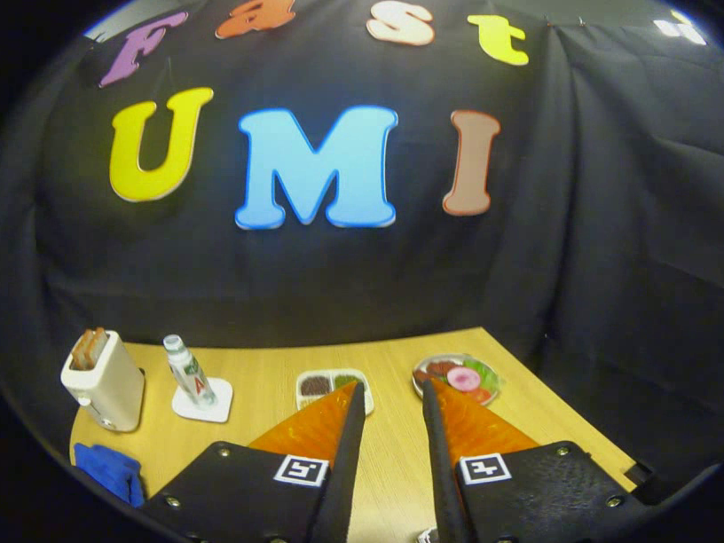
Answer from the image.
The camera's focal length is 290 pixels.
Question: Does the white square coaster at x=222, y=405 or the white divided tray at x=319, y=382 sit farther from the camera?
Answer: The white divided tray

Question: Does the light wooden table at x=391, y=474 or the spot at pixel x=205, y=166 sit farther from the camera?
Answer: The spot at pixel x=205, y=166

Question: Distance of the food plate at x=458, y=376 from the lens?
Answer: 58.3cm

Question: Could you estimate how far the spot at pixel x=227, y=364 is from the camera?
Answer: 60.9cm

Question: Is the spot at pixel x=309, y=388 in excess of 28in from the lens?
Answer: No

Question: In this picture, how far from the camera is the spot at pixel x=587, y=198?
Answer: 54.4cm

